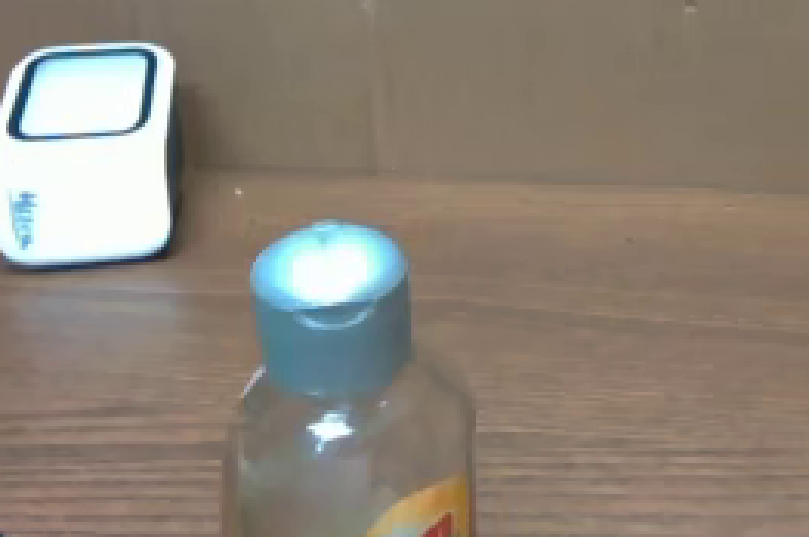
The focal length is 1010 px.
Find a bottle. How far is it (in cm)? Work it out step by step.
Pixel: (350, 513)
Endpoints: (225, 512), (471, 497)
Size in the image = sqrt((471 - 225)^2 + (512 - 497)^2) = 246 px
True size: about 5.3 cm
Distance from the camera = focal length * true size / size in the image = 1010 * 5.3 / 246 = 21.8 cm
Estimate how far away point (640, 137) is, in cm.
62.2
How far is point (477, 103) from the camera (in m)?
0.624
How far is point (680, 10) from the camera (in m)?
0.585
